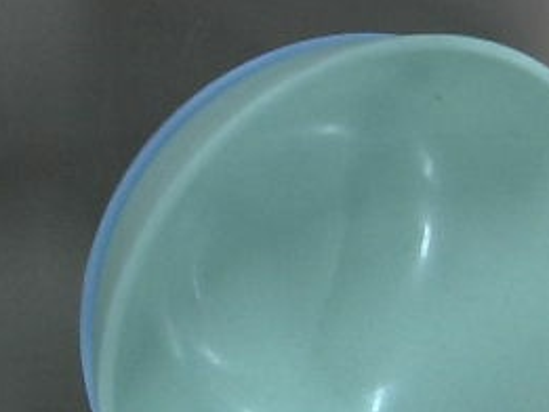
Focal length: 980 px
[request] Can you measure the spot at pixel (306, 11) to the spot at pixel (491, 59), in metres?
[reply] Estimated: 0.063 m.
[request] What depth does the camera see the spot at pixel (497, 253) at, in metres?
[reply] Around 0.275 m.
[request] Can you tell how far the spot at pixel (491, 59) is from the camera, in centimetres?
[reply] I'd estimate 23.5 cm.
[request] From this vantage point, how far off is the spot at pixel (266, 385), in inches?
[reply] Its depth is about 11.1 in.
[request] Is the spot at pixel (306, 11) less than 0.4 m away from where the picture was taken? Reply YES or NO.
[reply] YES
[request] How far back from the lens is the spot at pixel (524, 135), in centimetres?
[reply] The spot at pixel (524, 135) sits about 25.2 cm away.
